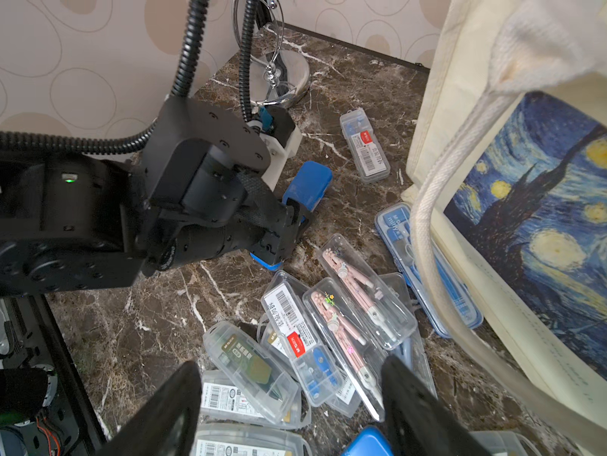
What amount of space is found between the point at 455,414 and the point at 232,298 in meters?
0.283

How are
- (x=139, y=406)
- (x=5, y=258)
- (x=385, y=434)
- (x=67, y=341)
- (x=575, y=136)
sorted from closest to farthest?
(x=5, y=258)
(x=575, y=136)
(x=385, y=434)
(x=139, y=406)
(x=67, y=341)

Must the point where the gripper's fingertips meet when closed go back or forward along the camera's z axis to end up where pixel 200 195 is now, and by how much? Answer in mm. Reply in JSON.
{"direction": "forward", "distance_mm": 60}

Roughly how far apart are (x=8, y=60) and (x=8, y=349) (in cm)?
41.9

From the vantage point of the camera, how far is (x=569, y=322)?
0.211 metres

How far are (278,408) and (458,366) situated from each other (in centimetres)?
19.7

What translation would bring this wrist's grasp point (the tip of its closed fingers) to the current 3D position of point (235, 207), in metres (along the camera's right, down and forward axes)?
(-0.042, -0.063, 0.076)

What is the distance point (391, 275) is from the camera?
0.318 meters

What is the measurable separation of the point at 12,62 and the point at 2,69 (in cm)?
1.8

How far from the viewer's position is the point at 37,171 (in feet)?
0.447

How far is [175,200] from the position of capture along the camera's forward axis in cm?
15.1

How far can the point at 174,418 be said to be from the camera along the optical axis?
0.241 feet

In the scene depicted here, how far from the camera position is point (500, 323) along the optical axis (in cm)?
28.2

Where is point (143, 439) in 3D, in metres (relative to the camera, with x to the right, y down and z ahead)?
(-0.039, 0.048, 0.060)

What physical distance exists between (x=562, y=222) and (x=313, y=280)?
0.241 meters

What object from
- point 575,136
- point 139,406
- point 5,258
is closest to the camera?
point 5,258

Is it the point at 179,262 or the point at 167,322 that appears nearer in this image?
the point at 179,262

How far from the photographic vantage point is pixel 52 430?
0.320m

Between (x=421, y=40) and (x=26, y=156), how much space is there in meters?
0.557

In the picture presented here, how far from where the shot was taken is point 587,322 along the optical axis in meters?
0.202

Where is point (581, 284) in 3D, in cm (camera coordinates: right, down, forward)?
(19.6, 3.7, 19.3)

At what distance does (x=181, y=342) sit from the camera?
347mm

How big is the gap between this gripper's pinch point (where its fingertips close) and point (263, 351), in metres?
0.227

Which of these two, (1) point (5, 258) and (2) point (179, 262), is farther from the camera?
(2) point (179, 262)

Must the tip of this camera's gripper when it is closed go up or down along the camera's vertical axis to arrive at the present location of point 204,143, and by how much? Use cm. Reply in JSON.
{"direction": "up", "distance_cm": 9.4}

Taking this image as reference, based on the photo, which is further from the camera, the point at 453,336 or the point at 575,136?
the point at 453,336

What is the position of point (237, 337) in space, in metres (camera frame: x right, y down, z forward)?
(-0.083, 0.127, 0.313)
